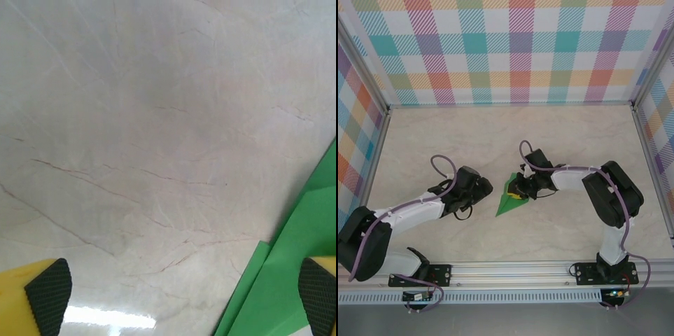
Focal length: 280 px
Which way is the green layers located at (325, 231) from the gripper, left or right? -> right
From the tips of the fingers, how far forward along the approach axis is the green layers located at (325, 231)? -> about 7.5 cm
